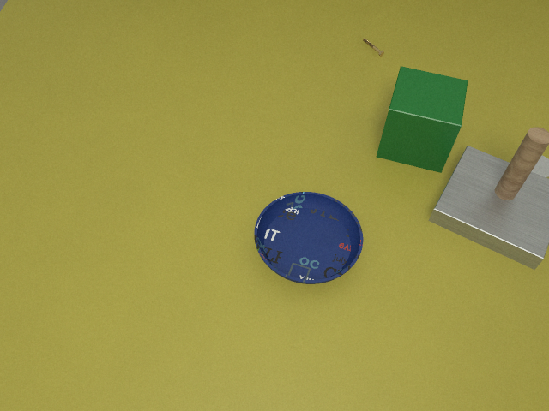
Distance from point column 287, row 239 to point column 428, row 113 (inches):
5.1
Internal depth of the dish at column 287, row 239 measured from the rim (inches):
0.4
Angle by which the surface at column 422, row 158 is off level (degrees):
90
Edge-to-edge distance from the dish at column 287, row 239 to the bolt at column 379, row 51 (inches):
7.1
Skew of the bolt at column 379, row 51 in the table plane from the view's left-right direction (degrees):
55
